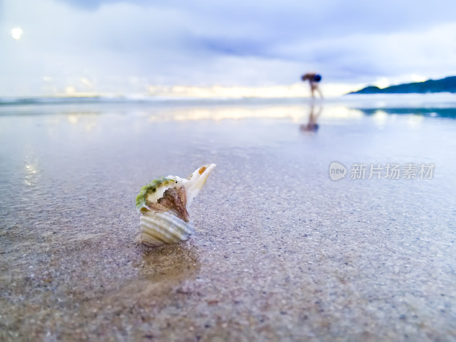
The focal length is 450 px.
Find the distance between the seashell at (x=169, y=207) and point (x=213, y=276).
4.1 centimeters
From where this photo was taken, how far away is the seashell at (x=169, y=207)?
21.9 centimeters
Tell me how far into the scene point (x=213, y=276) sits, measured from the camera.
20.0 centimeters
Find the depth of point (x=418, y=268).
20.5 centimeters
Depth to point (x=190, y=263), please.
20.9 centimeters
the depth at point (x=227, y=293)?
19.0 centimeters
